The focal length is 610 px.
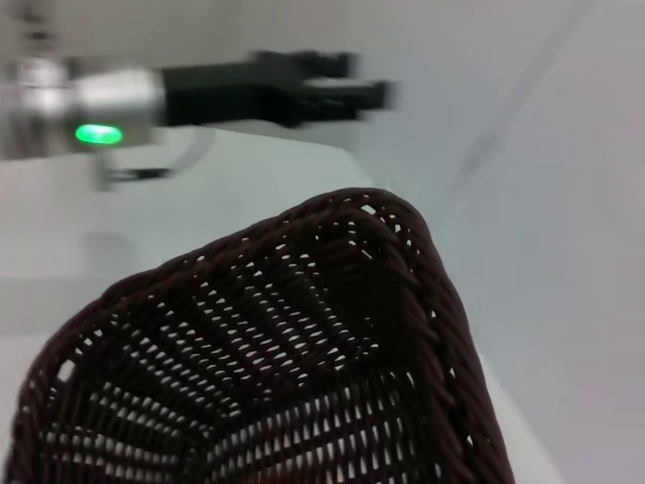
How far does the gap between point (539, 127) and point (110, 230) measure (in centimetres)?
42.7

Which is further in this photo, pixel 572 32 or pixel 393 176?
pixel 393 176

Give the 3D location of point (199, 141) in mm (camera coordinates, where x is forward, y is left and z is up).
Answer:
(765, 163, 127)

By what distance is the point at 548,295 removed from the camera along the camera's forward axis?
1.926 ft

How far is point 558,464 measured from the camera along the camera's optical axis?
0.582 meters

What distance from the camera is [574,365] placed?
563 millimetres

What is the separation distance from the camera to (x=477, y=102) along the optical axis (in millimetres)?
687

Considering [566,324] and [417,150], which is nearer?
[566,324]

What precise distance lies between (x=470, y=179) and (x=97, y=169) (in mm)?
404

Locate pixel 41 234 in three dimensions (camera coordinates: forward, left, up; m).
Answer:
(0.535, 0.250, 0.008)

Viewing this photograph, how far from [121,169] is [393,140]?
35.3 centimetres

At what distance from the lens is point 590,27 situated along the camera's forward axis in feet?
1.861

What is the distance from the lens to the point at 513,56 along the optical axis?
2.113 ft

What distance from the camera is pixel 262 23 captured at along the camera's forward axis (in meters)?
0.884

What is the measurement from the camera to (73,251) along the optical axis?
0.532 metres

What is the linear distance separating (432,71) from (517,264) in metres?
0.276

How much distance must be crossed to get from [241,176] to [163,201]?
124 millimetres

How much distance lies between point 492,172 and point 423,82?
17.4cm

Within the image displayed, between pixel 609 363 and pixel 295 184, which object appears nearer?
pixel 609 363

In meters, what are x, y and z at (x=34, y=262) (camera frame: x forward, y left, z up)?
(0.508, 0.243, -0.016)

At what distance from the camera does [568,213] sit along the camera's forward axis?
1.886ft
